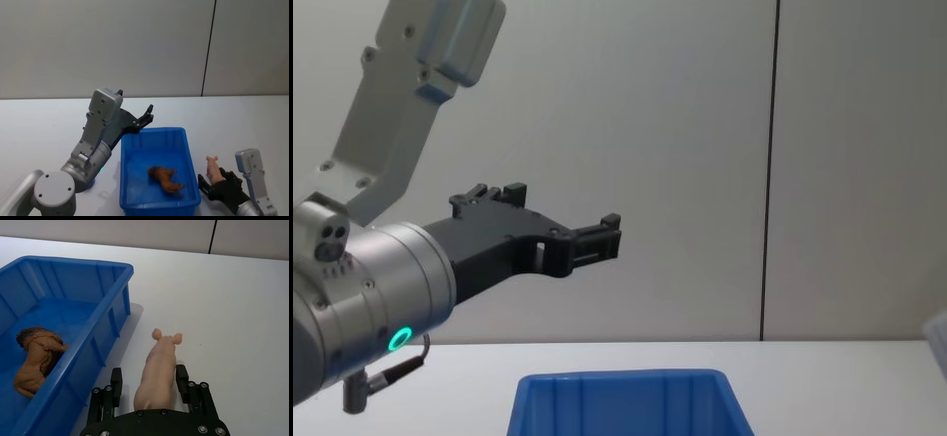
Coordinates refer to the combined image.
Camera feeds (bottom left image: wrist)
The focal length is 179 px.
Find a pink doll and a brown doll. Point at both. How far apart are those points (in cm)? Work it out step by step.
Pink doll: at (159, 366), depth ≈ 15.0 cm
Brown doll: at (38, 355), depth ≈ 17.9 cm
Offset across the image ≈ 12.0 cm
Depth offset = 17.9 − 15.0 = 2.9 cm
Distance = √(offset across the image² + depth offset²) = √(12.0² + 2.9²) = 12.3 cm
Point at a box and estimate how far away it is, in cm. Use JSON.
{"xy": [82, 263], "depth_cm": 24.6}
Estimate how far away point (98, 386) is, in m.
0.186
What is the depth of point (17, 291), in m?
0.258
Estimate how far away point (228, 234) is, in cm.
38.4
